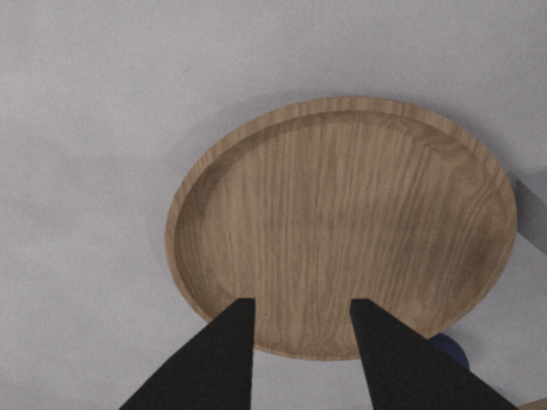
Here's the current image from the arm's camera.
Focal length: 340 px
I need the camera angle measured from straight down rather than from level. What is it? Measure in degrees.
34°.
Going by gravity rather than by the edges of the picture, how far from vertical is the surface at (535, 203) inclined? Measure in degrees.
0°.
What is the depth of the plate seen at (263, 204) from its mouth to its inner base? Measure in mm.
17 millimeters.
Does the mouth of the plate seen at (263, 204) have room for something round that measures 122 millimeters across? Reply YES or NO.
YES.
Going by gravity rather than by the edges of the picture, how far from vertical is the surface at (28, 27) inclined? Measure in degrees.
90°.
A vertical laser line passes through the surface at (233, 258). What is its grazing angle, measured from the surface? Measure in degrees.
90°.
